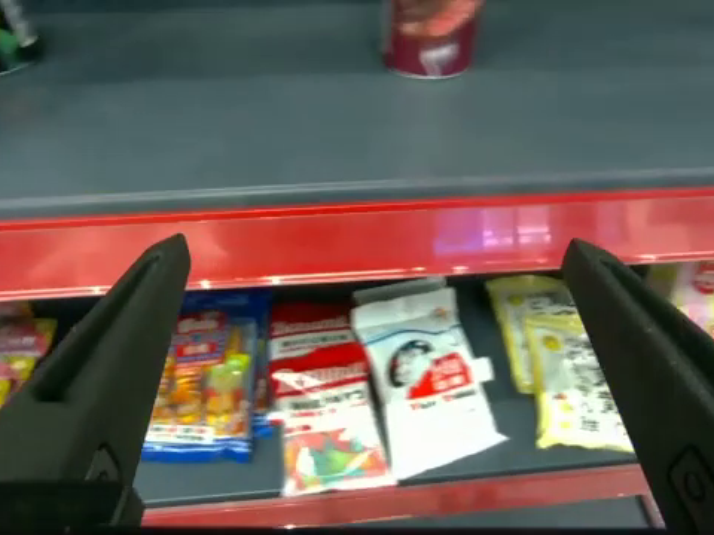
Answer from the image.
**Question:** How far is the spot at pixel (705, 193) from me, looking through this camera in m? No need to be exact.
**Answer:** That's 0.25m.

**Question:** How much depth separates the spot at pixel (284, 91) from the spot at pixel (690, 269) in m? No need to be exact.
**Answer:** 0.22m behind.

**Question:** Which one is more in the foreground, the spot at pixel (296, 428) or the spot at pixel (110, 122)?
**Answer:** Closer: the spot at pixel (110, 122)

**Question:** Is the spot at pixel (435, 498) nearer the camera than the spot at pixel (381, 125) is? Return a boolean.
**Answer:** False

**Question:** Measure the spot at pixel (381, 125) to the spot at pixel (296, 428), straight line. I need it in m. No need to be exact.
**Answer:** The distance is about 0.38m.

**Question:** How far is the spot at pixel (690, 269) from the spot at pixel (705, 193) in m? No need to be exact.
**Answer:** Somewhere around 0.35m.

